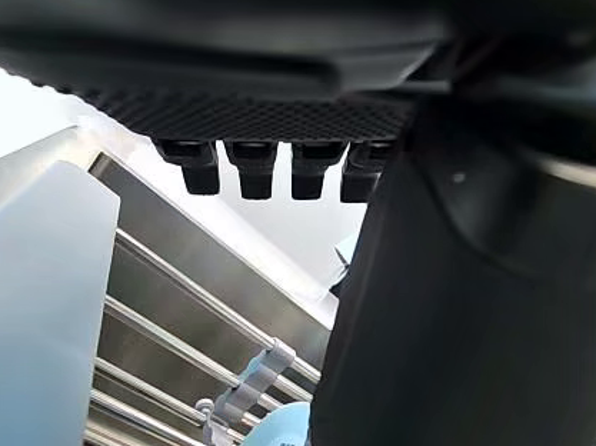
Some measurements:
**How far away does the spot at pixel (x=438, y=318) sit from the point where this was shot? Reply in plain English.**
The depth is 50mm.

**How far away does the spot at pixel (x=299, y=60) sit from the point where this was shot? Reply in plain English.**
The depth is 49mm.

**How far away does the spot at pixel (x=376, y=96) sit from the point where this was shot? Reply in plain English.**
The depth is 63mm.

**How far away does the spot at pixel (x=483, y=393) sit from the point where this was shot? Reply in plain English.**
The depth is 48mm.

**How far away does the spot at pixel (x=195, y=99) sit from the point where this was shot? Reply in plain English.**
The depth is 72mm.

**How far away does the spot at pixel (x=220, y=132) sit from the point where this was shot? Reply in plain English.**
The depth is 87mm.

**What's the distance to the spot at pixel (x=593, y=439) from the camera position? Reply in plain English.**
It's roughly 48mm from the lens.

